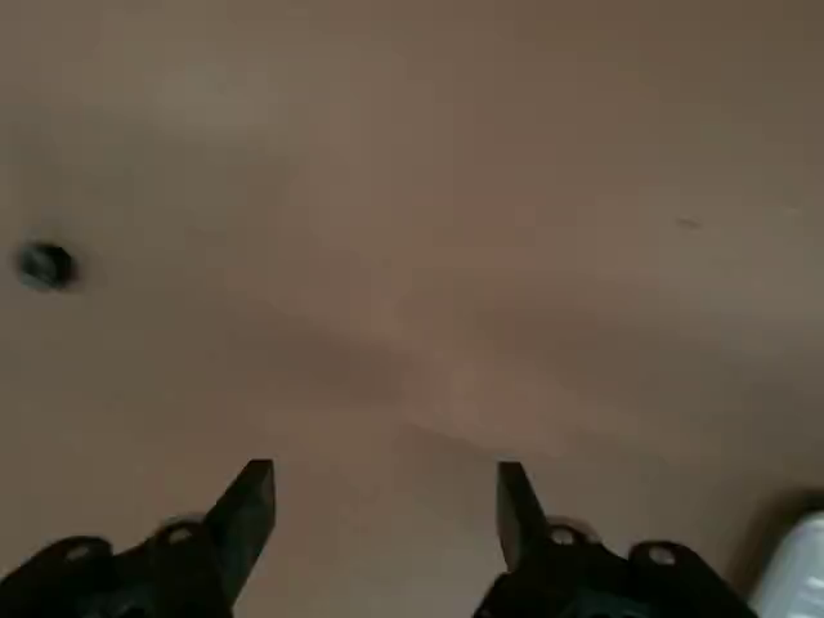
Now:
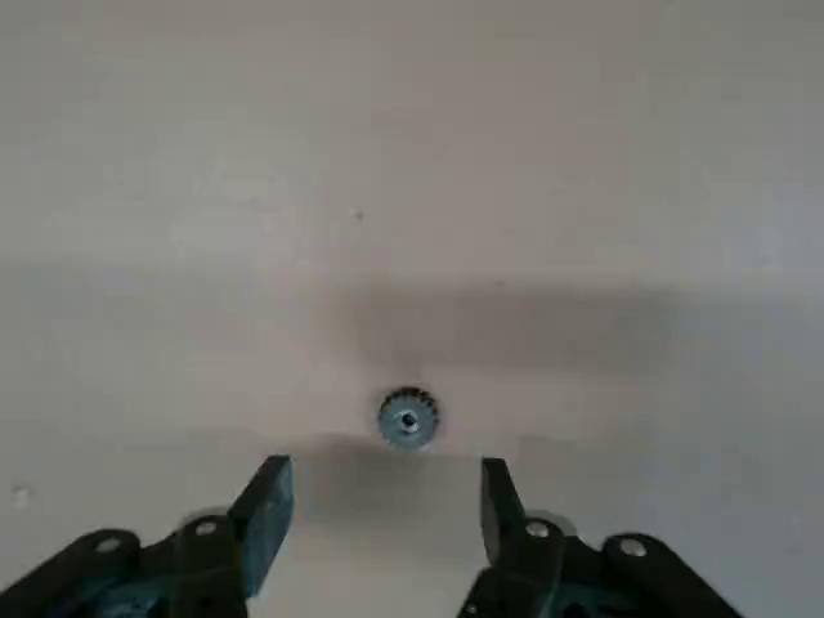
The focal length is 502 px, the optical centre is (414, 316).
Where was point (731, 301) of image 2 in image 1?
[287, 246]
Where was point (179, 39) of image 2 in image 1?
out of view
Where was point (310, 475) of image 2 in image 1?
out of view
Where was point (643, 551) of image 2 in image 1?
on the gripper
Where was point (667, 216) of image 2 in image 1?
[252, 166]
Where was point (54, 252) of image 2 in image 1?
out of view
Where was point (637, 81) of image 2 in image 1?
[250, 52]
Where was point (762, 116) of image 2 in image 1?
[339, 106]
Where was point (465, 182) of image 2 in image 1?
[110, 96]
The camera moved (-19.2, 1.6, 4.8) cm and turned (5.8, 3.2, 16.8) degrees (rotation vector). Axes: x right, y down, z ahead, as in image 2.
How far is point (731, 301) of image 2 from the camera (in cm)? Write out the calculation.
Same point in image 1: (287, 246)
Lens distortion: small
Corrected for the turn = (287, 246) rotated by (-5.8, -3.2, -16.8) degrees = (250, 340)
Shift in x = 250 - 731 = -481 px
Pixels from centre = 250 - 414 = -164 px
Depth = (focal length · move right - pixels from centre · move ahead) / shift = (502 · (-19.2) - (-164) · 4.8) / (-481) = (-9638.4 - (-787.2)) / (-481) = -8851.2 / (-481) = 18.4 cm
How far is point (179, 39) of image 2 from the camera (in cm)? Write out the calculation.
Same point in image 1: out of view, so can't triangulate
Depth by eye ≈ 17.6 cm
